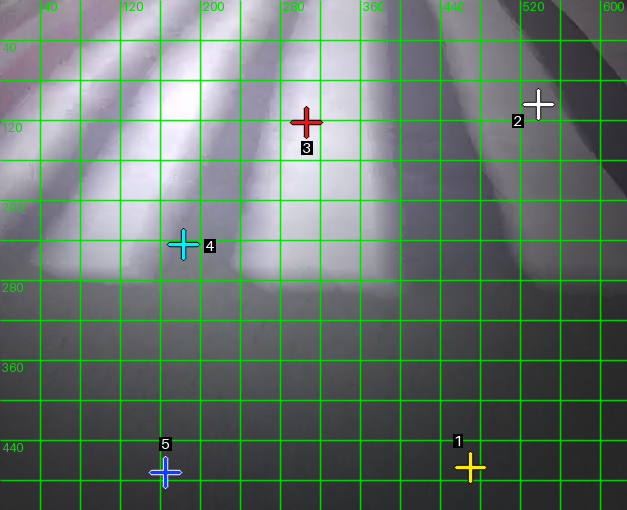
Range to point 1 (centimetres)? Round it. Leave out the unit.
15
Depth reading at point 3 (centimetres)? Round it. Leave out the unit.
33
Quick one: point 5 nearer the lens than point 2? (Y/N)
Y.
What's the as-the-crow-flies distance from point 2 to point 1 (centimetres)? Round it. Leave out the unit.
23
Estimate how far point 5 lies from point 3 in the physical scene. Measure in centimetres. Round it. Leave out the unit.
21
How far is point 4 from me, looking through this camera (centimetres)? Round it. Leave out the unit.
25
